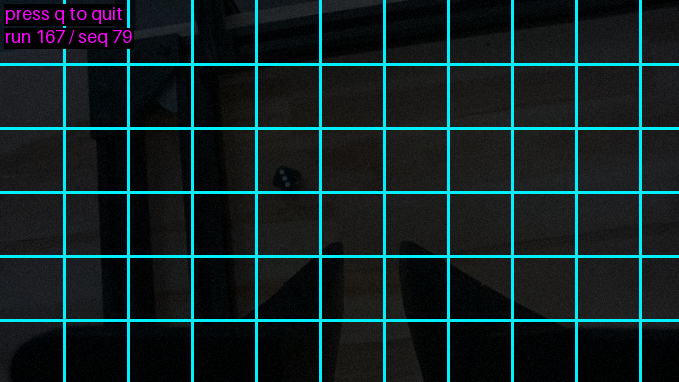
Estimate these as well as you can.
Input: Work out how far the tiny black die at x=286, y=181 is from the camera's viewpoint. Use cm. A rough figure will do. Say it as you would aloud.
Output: Twenty-one centimetres
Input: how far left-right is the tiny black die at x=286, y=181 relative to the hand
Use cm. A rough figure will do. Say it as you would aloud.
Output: Left: four centimetres
